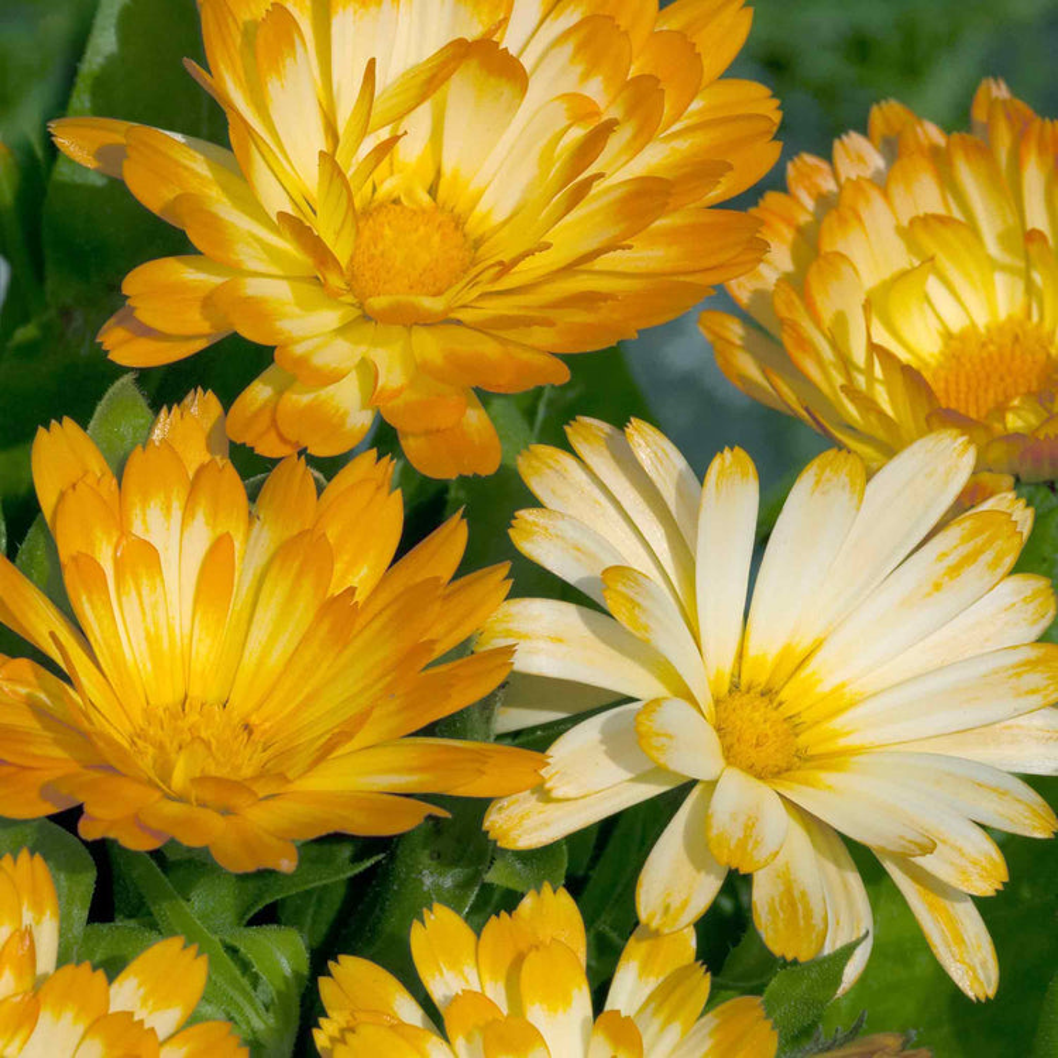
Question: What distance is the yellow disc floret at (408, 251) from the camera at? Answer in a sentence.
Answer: The scene depth at the yellow disc floret at (408, 251) is 25.0 cm.

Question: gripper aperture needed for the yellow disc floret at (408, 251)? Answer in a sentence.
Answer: The width of the yellow disc floret at (408, 251) is 1.2 cm.

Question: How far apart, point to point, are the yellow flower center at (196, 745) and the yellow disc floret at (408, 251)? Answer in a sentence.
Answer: The estimated distance from the yellow disc floret at (408, 251) to the yellow flower center at (196, 745) is 6.5 cm.

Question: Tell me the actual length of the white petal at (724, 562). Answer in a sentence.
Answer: The span of the white petal at (724, 562) along its longest direction is 2.3 cm.

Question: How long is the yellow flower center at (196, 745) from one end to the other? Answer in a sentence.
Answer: Along its longest axis, the yellow flower center at (196, 745) measures 1.2 cm.

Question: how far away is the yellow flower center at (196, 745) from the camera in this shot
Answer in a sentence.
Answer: The yellow flower center at (196, 745) appears at a camera distance of 20.8 cm.

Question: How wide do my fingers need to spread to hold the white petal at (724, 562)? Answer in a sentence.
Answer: To fit around the white petal at (724, 562), the fingers should spread 0.5 cm.

